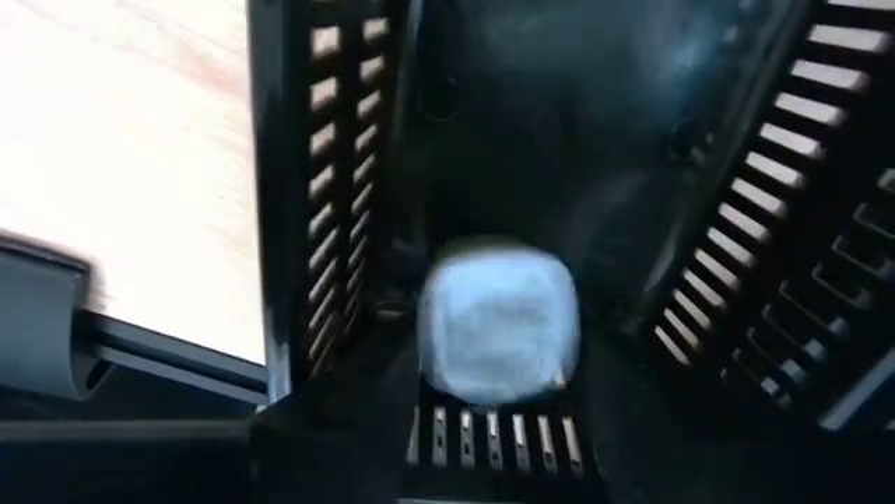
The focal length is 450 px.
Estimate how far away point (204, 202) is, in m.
0.119
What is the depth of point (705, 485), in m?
0.058
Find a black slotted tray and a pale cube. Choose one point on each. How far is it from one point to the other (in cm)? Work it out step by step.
Black slotted tray: at (336, 210), depth ≈ 9.2 cm
Pale cube: at (499, 329), depth ≈ 9.7 cm
Gap across the image ≈ 4.2 cm
Depth gap = 9.7 - 9.2 = 0.5 cm
Straight-line distance = sqrt(gap across the image^2 + depth gap^2) = sqrt(4.2^2 + 0.5^2) = 4.2 cm
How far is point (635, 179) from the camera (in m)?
0.121
